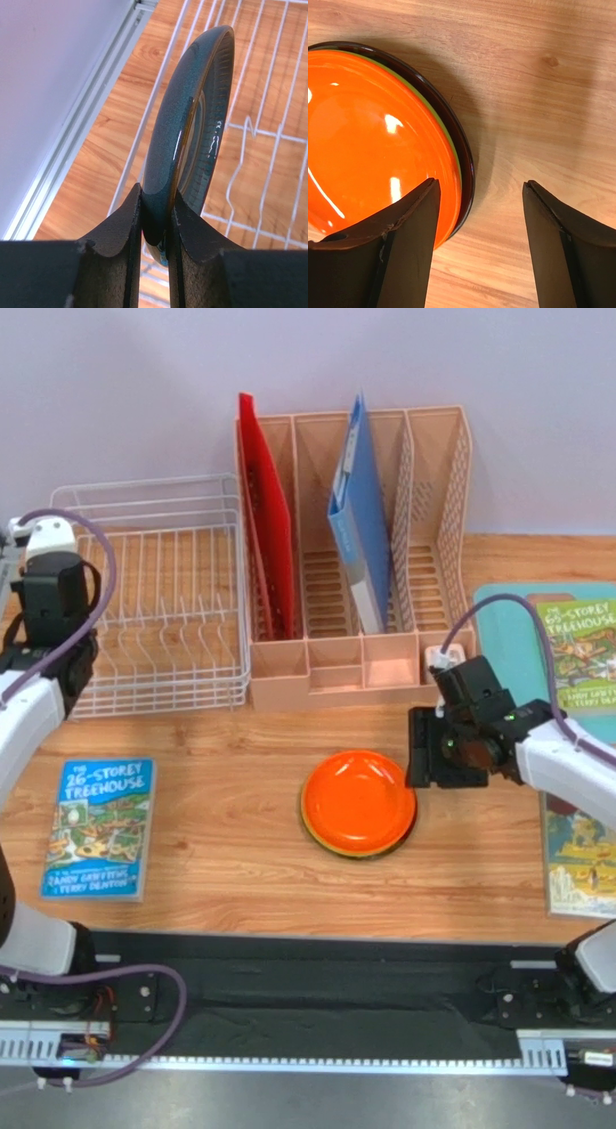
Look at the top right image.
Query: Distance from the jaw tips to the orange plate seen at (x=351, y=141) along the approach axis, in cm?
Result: approximately 4.5 cm
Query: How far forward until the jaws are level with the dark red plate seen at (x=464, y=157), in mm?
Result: approximately 21 mm
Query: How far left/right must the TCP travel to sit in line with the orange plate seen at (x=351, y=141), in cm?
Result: 8.8 cm left
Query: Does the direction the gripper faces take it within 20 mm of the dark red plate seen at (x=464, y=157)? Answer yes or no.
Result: yes
